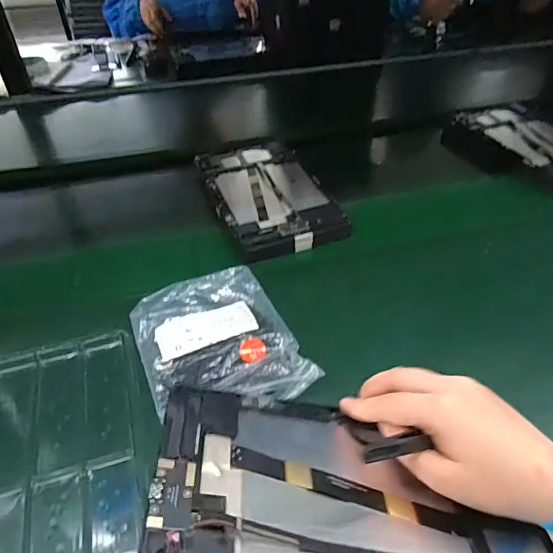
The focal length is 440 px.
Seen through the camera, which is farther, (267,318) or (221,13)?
(221,13)

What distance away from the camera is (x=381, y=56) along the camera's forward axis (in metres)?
1.017

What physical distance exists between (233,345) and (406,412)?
21.0cm

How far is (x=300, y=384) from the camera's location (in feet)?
1.290

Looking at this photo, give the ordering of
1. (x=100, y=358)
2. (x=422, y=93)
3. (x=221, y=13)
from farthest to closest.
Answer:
(x=422, y=93) → (x=221, y=13) → (x=100, y=358)

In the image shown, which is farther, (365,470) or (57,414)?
(57,414)

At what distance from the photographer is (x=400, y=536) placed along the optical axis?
9.60 inches

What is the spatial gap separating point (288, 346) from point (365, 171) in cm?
86.3

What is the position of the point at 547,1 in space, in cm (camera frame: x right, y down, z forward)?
(74.0, -75.1, 121.0)

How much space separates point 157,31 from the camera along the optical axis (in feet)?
3.732

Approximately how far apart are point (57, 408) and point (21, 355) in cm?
7.6

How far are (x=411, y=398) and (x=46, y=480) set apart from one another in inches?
11.59

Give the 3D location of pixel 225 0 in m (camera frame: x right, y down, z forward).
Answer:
(-0.133, -0.724, 1.164)

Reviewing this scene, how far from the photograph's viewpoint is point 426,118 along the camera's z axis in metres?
1.668

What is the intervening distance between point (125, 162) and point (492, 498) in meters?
1.183

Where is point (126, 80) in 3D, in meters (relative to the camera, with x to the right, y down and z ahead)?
(-0.346, -0.451, 1.019)

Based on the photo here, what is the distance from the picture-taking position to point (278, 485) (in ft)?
0.810

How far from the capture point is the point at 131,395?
0.413 meters

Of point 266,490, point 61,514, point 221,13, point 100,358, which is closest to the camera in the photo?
point 266,490

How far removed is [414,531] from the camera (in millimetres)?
248

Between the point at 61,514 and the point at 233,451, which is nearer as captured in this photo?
the point at 233,451

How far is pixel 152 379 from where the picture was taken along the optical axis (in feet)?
1.372

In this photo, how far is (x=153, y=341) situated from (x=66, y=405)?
94mm
